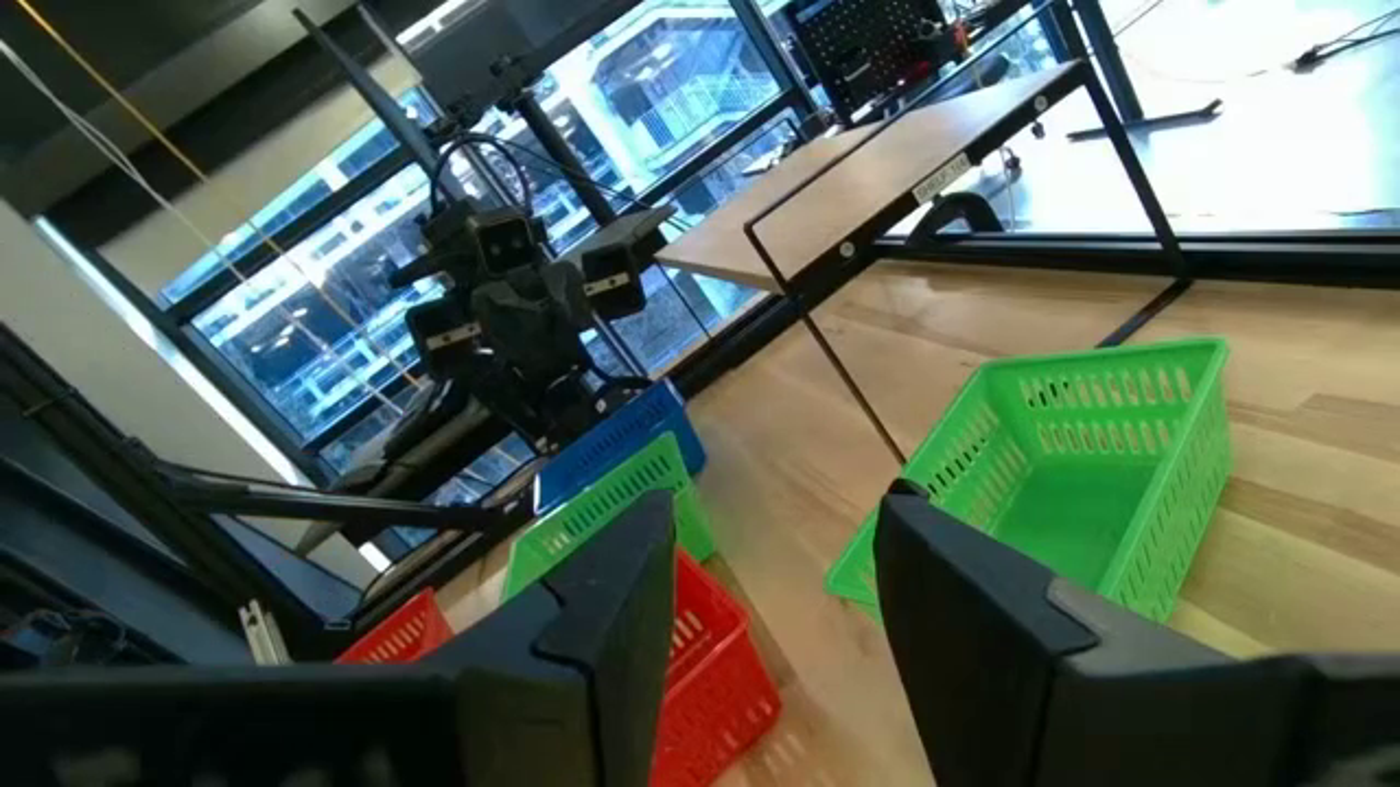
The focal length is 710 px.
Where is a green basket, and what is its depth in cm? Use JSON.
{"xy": [1072, 457], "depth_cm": 34.7}
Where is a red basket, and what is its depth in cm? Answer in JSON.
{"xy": [405, 637], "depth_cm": 59.1}
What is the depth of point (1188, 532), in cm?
26.2
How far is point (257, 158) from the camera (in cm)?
293.8
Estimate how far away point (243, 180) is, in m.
2.946
